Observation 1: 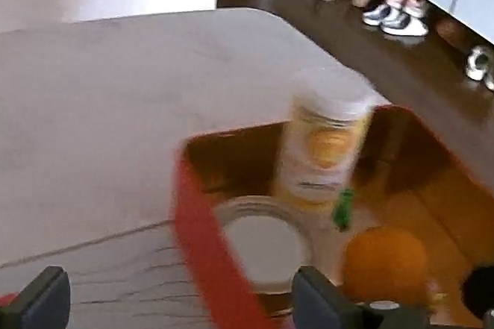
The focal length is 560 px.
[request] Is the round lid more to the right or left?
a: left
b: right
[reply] b
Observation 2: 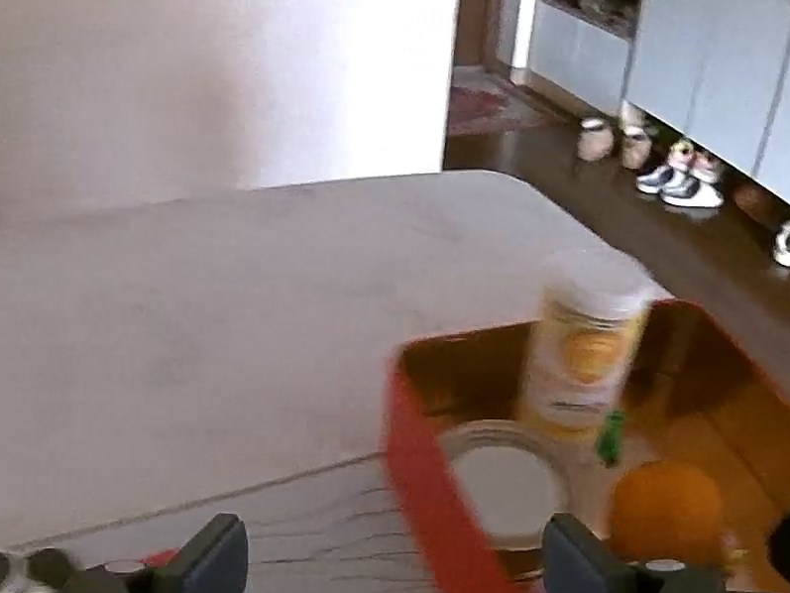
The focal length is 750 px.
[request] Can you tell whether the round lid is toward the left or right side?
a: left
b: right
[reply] b
